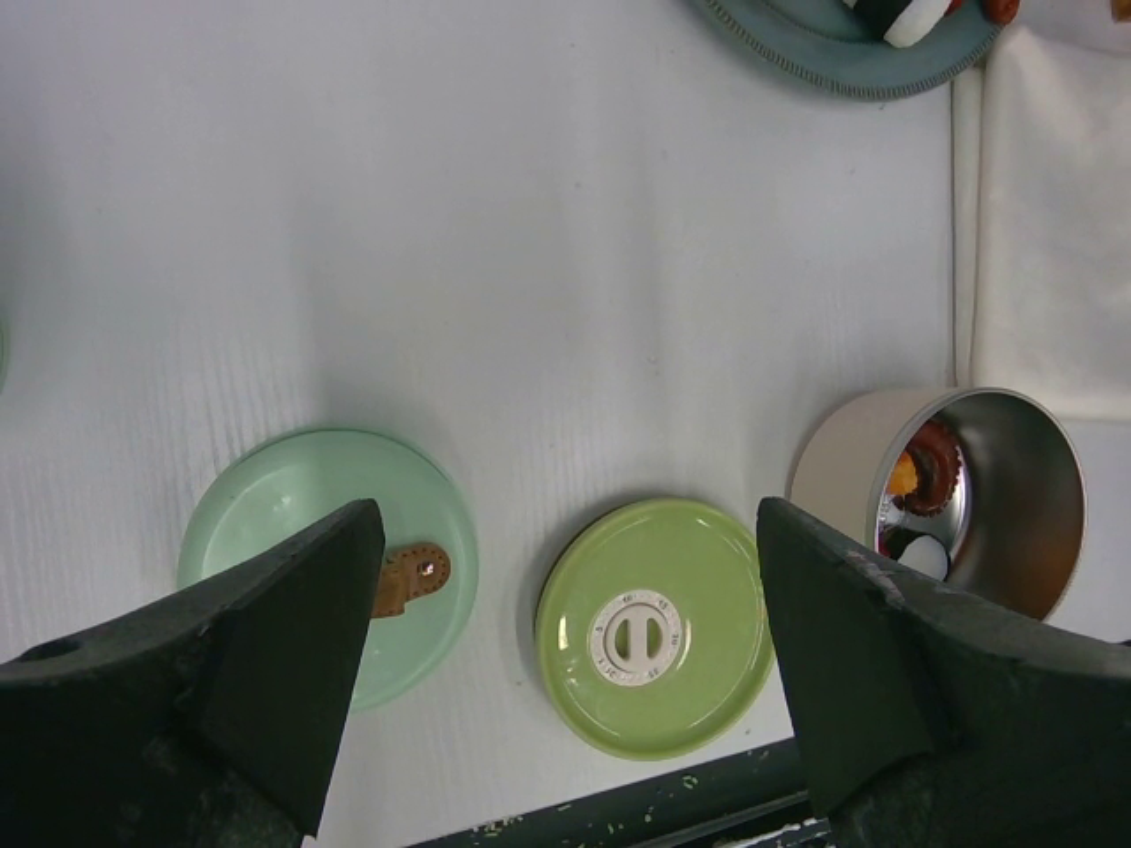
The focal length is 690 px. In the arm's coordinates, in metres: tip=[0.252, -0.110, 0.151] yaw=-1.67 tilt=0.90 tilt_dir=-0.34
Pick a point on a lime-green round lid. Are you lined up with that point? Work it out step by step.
Lime-green round lid: at (654, 631)
Where the gripper would land, going straight down: (470, 466)
Offset right in the image ≈ 0.078 m
Offset up in the image ≈ -0.074 m
Image right, in the arm's axes = (cos(yaw), sin(yaw)) = (cos(-1.67), sin(-1.67)) = (-0.099, -0.995)
Image up, in the arm's axes = (-sin(yaw), cos(yaw)) = (0.995, -0.099)
Move = offset right × image right + offset up × image up = 0.078 × (-0.099, -0.995) + (-0.074) × (0.995, -0.099) = (-0.081, -0.070) m
Goal = tip + move = (0.252, -0.110) + (-0.081, -0.070) = (0.171, -0.180) m
Distance to move = √((-0.081)² + (-0.070)²) = 0.107 m
Lined up (within 0.02 m)? 0.107 ≥ 0.02, so no
